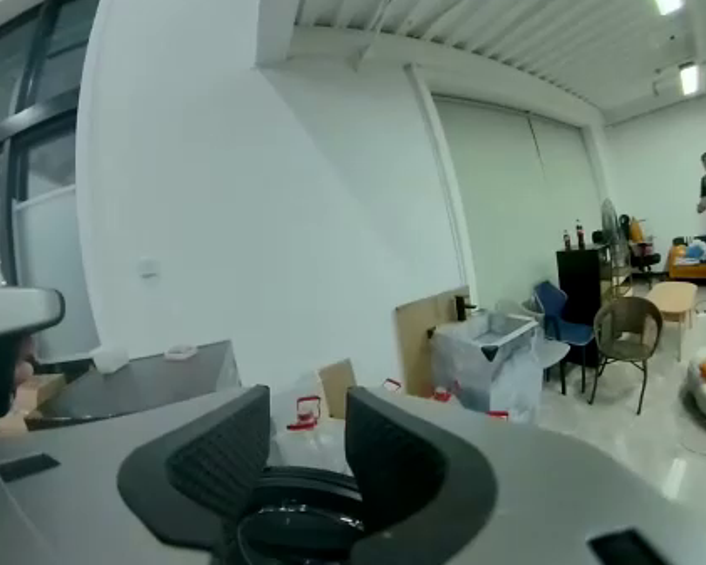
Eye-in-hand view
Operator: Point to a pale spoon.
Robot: I don't see the pale spoon anywhere in the frame.
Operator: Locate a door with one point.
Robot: x=519, y=188
